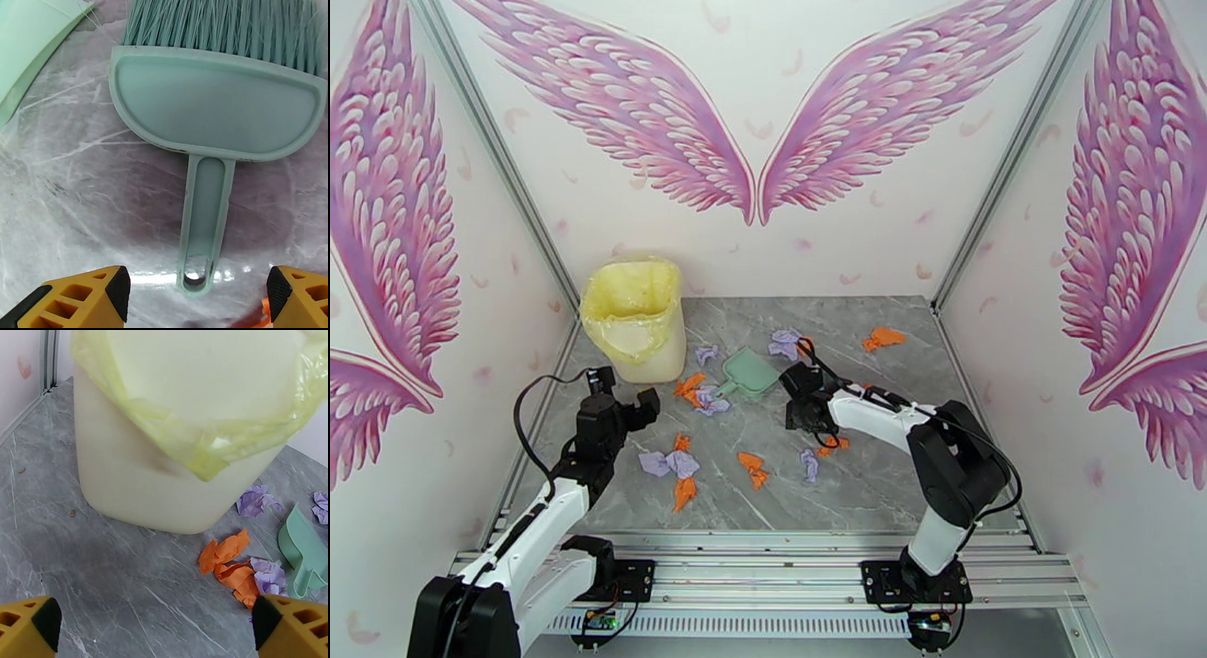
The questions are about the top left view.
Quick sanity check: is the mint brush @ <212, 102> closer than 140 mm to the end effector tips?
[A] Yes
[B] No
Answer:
[A] Yes
